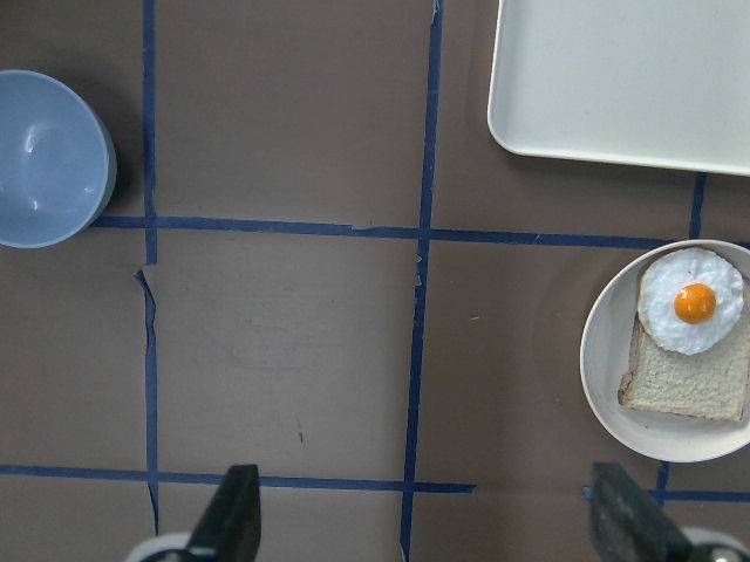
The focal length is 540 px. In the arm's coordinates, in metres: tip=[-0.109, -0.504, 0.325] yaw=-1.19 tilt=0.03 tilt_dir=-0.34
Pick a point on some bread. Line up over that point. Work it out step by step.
Bread: at (701, 385)
Where the gripper would land: (387, 313)
Offset right in the picture ≈ 0.278 m
Offset up in the picture ≈ -0.072 m
Picture right, in the arm's axes = (cos(yaw), sin(yaw)) = (cos(-1.19), sin(-1.19)) = (0.372, -0.928)
Picture up, in the arm's axes = (-sin(yaw), cos(yaw)) = (0.928, 0.372)
Move = offset right × picture right + offset up × picture up = 0.278 × (0.372, -0.928) + (-0.072) × (0.928, 0.372) = (0.037, -0.285) m
Goal = tip + move = (-0.109, -0.504) + (0.037, -0.285) = (-0.072, -0.789) m
Distance to move = √(0.037² + (-0.285)²) = 0.287 m
Lined up to begin with (within 0.02 m)? 0.287 ≥ 0.02, so no
